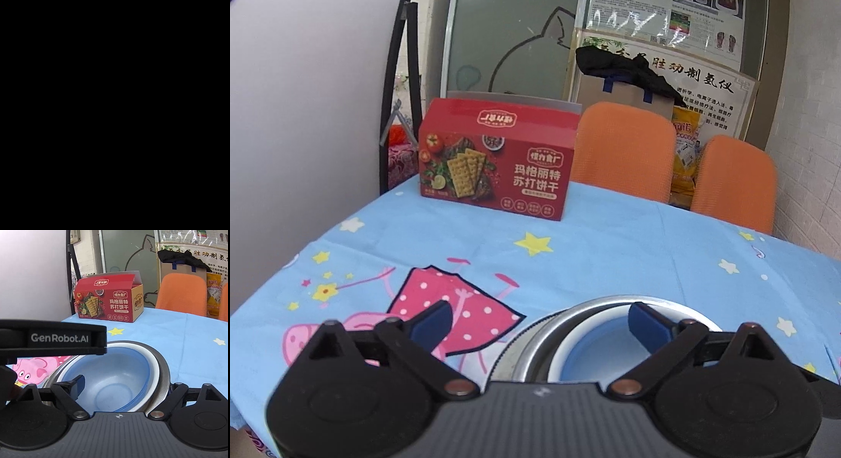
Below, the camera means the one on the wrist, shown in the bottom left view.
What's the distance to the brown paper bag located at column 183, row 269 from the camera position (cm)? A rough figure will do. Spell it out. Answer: Eighty-seven centimetres
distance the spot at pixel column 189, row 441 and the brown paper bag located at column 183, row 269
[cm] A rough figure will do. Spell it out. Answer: One hundred twenty-one centimetres
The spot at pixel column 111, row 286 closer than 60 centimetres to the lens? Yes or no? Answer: Yes
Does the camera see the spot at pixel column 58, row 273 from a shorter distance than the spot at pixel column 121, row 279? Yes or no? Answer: No
